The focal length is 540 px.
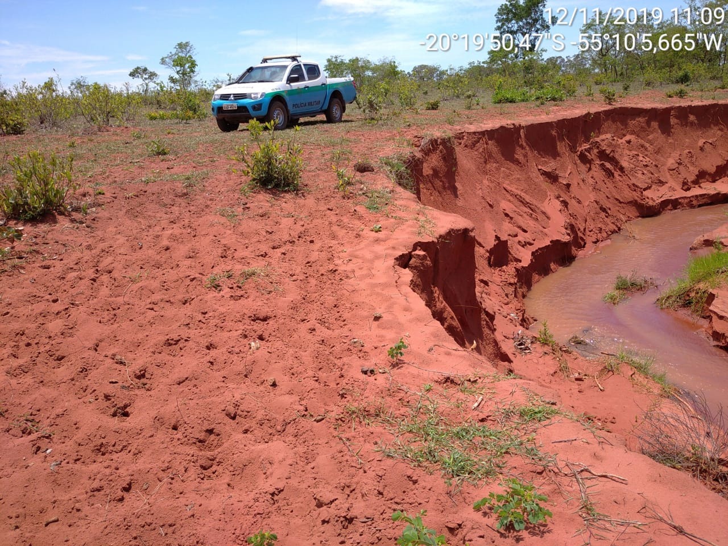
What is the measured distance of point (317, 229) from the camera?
614 cm

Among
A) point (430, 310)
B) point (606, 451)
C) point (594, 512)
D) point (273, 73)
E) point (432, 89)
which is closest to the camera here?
point (594, 512)

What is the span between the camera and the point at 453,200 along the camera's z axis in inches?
363

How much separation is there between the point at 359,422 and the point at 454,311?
10.9 feet

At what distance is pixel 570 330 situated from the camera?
791 centimetres

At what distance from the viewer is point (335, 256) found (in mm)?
5613

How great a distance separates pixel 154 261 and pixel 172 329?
1125mm

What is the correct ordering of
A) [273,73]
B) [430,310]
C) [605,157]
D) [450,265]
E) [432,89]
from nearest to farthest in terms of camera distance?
1. [430,310]
2. [450,265]
3. [273,73]
4. [605,157]
5. [432,89]

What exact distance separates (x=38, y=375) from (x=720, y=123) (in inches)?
717

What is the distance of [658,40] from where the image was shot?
74.3 ft

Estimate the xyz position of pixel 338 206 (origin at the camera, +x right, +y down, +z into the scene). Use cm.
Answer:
(-32, -84, 670)

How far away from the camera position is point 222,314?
440cm

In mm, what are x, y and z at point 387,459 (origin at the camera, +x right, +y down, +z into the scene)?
(126, 1020, 2926)

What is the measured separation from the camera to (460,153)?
1004 cm

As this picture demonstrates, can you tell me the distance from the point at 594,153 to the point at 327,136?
7.25 metres

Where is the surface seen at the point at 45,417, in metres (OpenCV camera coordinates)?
(-1.92, 0.87, 3.23)

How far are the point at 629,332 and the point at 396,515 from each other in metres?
6.44

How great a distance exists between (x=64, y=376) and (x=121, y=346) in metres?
0.44

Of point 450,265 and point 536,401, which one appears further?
point 450,265

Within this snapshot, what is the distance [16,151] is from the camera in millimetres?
8750

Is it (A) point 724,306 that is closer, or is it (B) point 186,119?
(A) point 724,306

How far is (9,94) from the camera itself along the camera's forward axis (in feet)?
41.4

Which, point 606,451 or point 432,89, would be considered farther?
point 432,89
